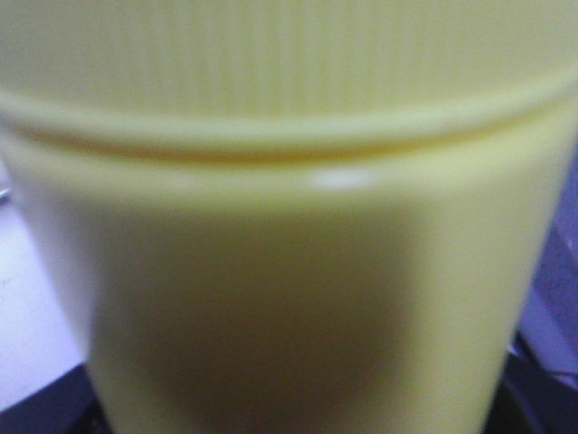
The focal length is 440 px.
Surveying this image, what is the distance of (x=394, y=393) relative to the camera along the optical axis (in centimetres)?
7.2

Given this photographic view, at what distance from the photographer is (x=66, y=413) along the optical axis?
0.206 ft

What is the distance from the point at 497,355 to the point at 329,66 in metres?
0.09

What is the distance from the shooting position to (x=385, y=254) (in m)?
0.08

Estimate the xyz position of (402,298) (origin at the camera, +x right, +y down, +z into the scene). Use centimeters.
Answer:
(2.1, 1.7, 8.0)

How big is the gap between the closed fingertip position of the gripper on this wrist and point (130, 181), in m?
0.06

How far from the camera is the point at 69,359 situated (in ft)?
0.73

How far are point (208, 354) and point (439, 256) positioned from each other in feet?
0.19

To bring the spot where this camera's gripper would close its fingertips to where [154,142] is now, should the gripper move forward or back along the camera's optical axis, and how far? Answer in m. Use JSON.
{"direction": "forward", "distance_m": 0.036}

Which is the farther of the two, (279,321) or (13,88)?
(13,88)

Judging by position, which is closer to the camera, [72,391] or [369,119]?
[72,391]

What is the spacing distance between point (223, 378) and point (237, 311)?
0.057 feet

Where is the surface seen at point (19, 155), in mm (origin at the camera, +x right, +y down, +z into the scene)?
(-78, -15, 131)

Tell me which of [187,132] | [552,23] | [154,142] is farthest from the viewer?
[552,23]

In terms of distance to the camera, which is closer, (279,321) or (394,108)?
(279,321)

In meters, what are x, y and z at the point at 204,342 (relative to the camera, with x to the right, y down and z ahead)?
(-0.016, 0.027, 0.089)

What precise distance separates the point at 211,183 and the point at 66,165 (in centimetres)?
6.5

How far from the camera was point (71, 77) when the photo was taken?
11.7cm

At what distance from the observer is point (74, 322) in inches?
8.90

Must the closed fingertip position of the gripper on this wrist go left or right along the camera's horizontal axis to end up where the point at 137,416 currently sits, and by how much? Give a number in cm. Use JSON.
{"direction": "left", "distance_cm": 2.4}

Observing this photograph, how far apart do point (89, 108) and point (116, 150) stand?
13 mm

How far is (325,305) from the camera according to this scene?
70 millimetres

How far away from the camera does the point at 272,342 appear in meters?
0.07

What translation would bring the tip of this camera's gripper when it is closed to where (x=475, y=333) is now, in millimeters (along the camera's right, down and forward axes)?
(72, 18, 62)

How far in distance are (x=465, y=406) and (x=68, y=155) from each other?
11.4cm

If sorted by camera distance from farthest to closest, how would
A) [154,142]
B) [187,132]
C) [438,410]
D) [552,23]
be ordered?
[552,23] > [187,132] > [154,142] > [438,410]

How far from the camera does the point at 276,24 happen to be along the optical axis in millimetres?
147
